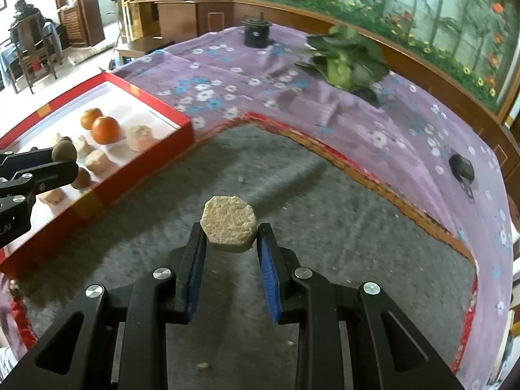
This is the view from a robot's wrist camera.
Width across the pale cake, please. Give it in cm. 2.8 cm, roughly.
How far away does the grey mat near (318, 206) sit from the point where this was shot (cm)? 20.3 cm.
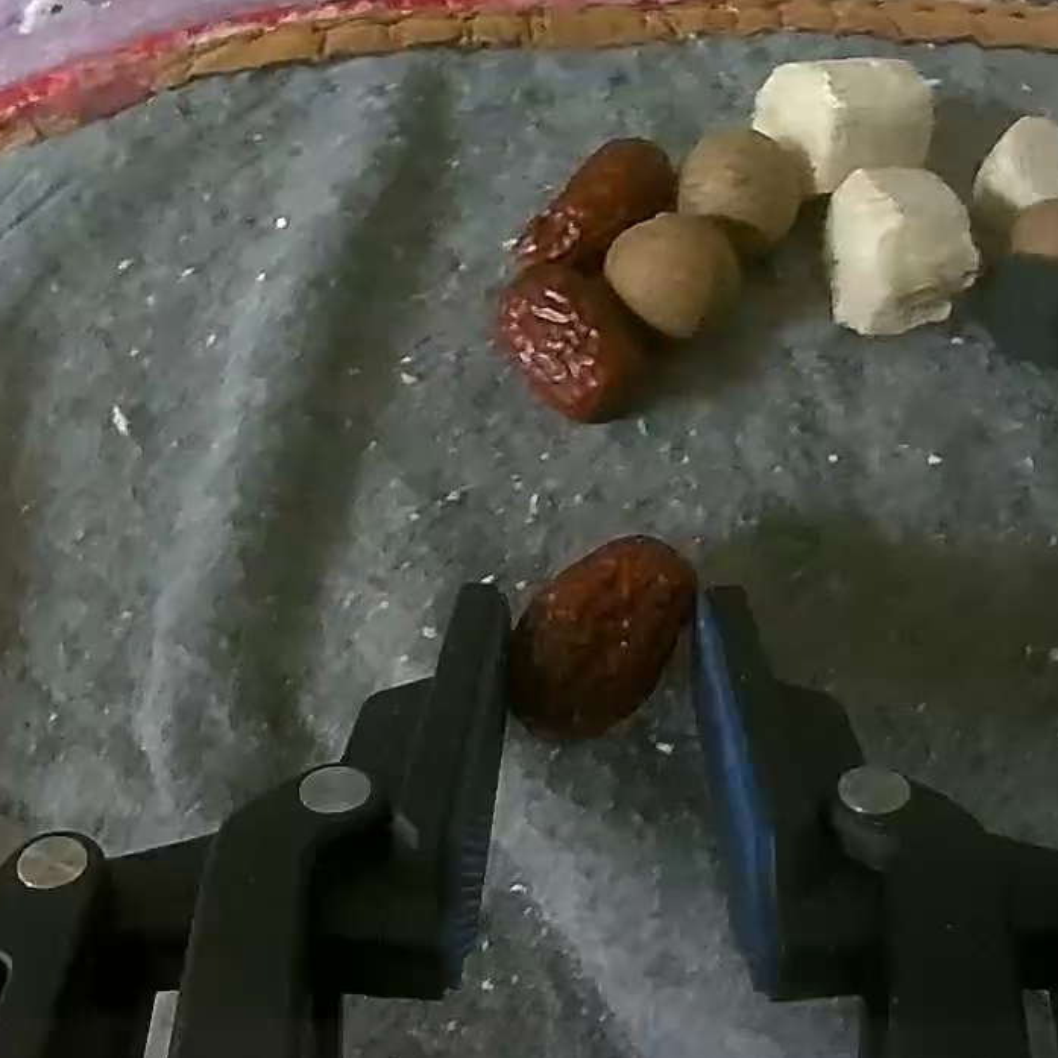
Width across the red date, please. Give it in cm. 2.0 cm, roughly.
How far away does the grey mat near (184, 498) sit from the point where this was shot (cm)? 14.1 cm.
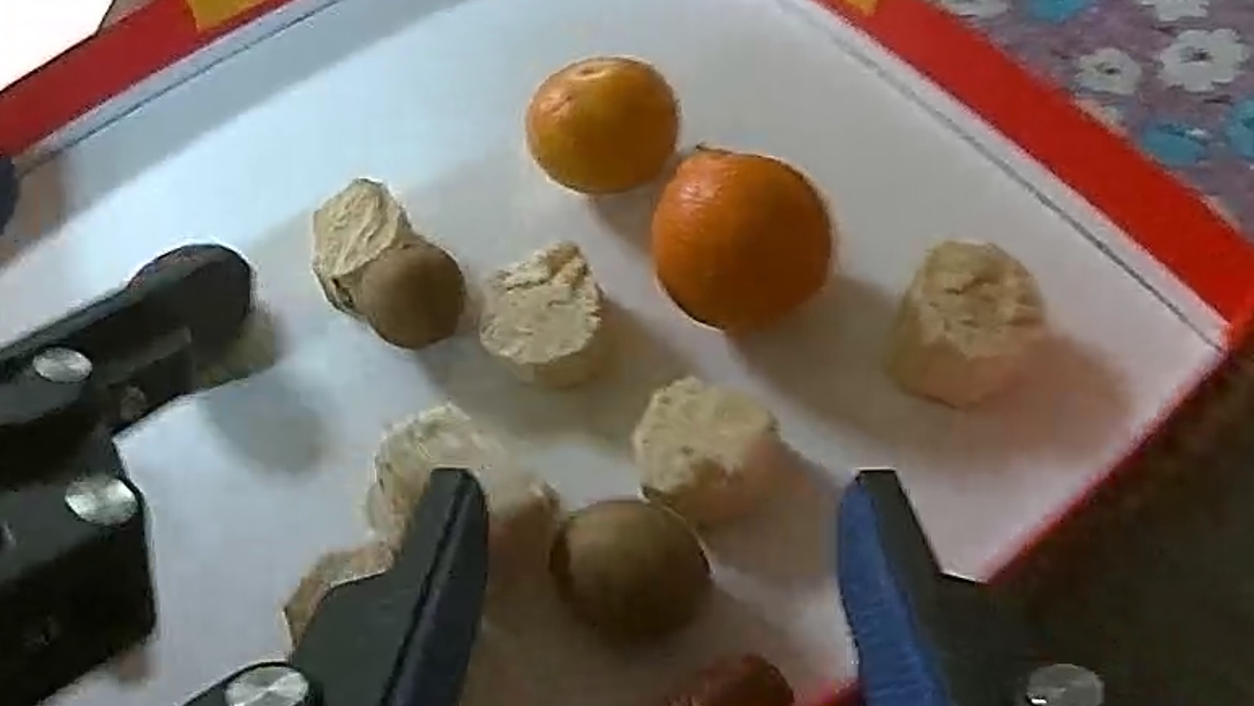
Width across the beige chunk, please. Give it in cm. 2.6 cm, roughly.
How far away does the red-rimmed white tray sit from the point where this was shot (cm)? 20.4 cm.
